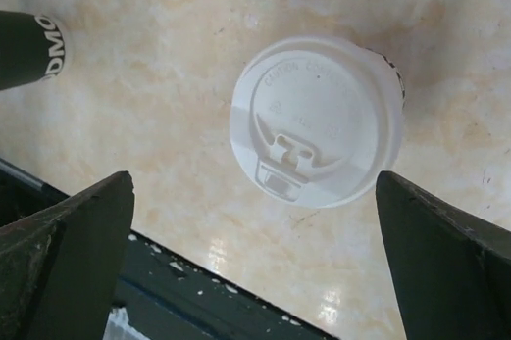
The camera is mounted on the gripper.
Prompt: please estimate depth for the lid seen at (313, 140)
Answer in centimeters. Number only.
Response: 20.5

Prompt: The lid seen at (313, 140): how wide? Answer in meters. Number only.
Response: 0.081

